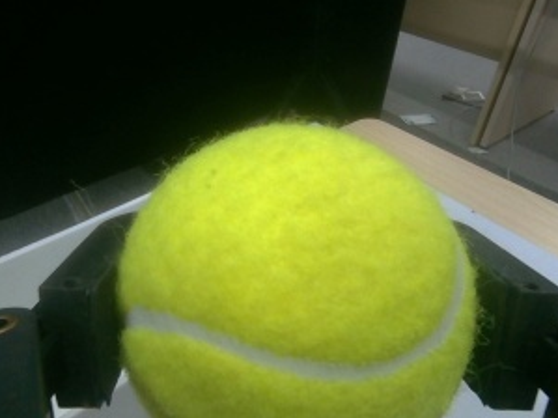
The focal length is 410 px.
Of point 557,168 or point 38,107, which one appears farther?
point 557,168

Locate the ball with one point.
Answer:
(293, 284)

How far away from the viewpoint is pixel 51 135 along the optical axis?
1031mm

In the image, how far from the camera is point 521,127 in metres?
1.784

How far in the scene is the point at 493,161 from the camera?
161.1 centimetres

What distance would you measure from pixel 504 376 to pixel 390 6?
1.327m

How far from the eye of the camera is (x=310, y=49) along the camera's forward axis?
1.366 m

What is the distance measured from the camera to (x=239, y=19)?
3.753ft

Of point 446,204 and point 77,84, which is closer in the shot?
point 446,204

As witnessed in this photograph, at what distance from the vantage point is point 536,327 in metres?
0.072

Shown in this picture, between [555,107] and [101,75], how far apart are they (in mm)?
1884

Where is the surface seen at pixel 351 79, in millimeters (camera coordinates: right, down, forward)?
(242, -437, 1391)

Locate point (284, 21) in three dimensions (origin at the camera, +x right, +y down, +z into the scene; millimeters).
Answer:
(15, -569, 1232)

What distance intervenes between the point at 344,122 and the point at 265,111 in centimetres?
29.4

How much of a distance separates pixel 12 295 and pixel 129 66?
0.983 meters

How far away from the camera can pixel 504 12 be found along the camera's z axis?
4.634ft

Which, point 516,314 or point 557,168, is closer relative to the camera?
point 516,314

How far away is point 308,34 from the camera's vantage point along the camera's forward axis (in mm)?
1317
